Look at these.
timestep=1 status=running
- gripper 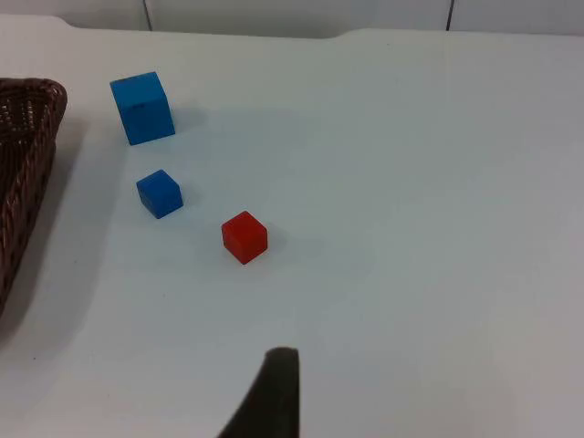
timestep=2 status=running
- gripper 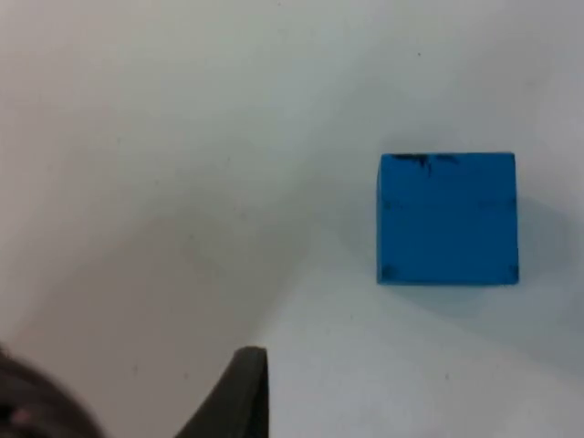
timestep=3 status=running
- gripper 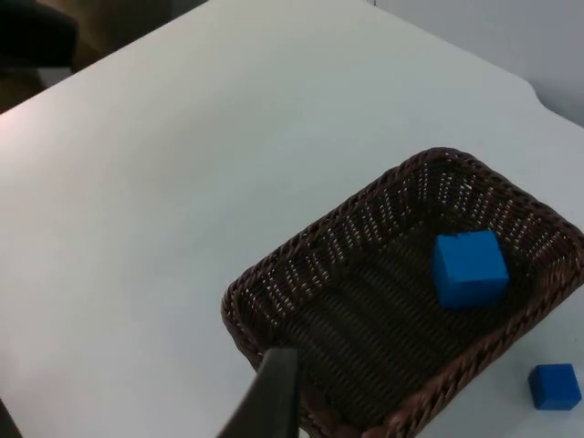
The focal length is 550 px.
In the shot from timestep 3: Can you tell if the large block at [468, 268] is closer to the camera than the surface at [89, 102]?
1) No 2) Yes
2
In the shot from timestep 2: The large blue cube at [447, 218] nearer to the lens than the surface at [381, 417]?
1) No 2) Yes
2
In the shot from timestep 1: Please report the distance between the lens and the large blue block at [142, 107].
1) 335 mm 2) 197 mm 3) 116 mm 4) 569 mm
4
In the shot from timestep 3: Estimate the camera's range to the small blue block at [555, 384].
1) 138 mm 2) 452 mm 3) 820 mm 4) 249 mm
2
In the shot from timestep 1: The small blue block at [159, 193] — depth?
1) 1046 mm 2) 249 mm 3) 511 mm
3
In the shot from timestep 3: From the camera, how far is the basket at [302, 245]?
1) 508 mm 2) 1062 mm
1
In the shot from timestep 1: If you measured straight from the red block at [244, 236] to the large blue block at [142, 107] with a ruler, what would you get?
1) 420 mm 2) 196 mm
2
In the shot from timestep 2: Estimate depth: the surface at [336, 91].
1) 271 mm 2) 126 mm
1
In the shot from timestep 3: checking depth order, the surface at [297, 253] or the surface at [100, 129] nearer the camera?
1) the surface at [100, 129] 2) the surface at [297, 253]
2
